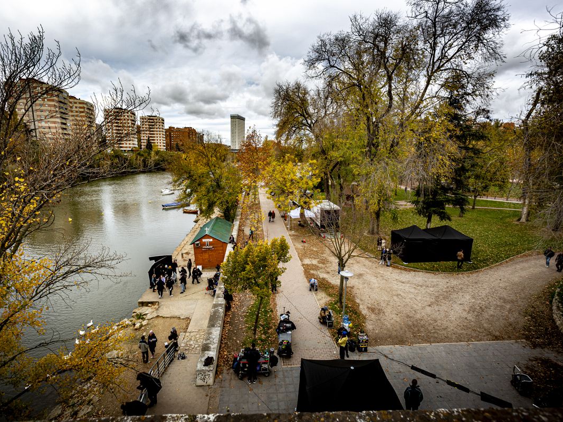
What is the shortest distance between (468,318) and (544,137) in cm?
726

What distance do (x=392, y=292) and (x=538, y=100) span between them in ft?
29.4

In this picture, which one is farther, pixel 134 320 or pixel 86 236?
pixel 86 236

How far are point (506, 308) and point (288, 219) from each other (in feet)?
53.0

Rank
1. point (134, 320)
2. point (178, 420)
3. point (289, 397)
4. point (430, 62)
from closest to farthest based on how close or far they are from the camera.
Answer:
point (178, 420), point (289, 397), point (134, 320), point (430, 62)

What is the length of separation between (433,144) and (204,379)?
1768 cm

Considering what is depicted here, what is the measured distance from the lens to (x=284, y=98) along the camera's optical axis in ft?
74.7

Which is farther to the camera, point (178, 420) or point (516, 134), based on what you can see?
point (516, 134)

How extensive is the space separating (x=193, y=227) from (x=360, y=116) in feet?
67.3

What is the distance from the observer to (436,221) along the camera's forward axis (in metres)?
26.1

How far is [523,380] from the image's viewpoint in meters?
7.13

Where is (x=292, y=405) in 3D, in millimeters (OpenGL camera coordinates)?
(262, -5140, -6717)

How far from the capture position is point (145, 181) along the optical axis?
214 ft

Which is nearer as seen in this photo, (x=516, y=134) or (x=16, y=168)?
(x=16, y=168)

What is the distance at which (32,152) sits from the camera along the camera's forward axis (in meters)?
7.09

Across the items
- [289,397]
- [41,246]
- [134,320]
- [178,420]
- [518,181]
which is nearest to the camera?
[178,420]

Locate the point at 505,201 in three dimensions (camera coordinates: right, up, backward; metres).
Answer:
(31.56, 1.33, -37.31)

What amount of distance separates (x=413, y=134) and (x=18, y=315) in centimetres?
1910

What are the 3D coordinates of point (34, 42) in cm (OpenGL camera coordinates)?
(-571, 389, -559)

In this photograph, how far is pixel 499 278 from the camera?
1404cm

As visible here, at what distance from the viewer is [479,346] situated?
9094 mm

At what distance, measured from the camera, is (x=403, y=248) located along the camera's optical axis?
1580 cm

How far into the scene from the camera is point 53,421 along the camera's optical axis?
150cm
